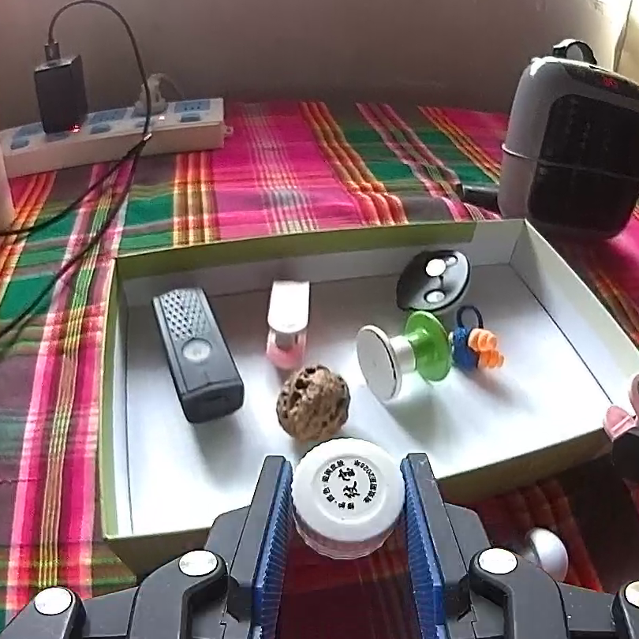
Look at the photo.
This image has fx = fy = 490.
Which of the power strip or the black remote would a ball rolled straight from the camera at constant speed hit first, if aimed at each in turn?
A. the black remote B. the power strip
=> A
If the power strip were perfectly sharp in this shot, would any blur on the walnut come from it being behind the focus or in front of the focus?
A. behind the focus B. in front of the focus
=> B
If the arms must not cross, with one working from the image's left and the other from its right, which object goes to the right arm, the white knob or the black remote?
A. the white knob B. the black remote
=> A
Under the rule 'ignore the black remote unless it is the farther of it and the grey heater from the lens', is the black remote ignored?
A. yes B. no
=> A
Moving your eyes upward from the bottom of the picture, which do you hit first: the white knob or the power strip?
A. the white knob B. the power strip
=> A
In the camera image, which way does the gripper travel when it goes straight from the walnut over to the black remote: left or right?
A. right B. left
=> B
